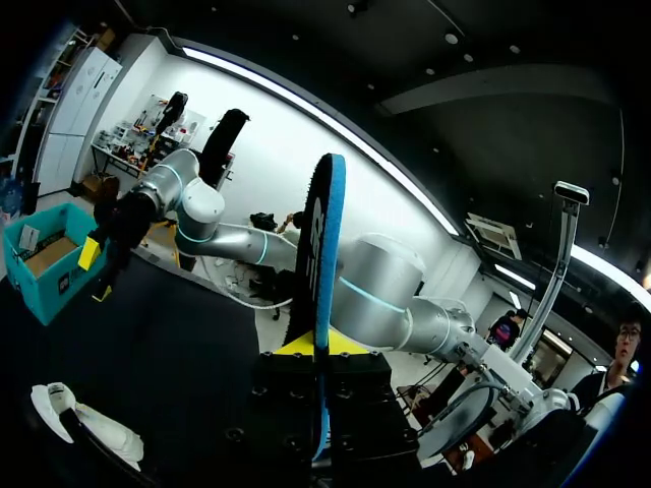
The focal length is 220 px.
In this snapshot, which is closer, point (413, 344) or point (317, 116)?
point (413, 344)

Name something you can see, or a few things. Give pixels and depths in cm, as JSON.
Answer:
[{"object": "insole", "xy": [324, 244], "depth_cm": 8.7}]

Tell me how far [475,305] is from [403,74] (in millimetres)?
6479

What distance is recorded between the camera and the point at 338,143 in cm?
308.8

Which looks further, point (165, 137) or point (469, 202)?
point (469, 202)

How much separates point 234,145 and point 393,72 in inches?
93.10

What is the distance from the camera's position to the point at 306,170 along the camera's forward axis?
3050mm

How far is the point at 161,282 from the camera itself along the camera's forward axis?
67.5 cm

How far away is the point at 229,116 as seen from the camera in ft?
5.67

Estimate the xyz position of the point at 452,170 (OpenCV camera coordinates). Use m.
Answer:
(2.374, -1.462, 3.256)

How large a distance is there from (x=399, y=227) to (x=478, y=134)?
7.534ft

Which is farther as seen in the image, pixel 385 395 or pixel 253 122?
pixel 253 122

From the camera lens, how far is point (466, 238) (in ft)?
13.25

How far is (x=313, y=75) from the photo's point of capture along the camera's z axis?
2291 millimetres

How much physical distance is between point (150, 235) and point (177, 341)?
7.766ft

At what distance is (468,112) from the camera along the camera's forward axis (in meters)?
1.76

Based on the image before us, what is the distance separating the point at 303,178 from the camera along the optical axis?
307.5 centimetres

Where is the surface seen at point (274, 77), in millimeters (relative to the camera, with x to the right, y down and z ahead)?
(-660, -2300, 2139)
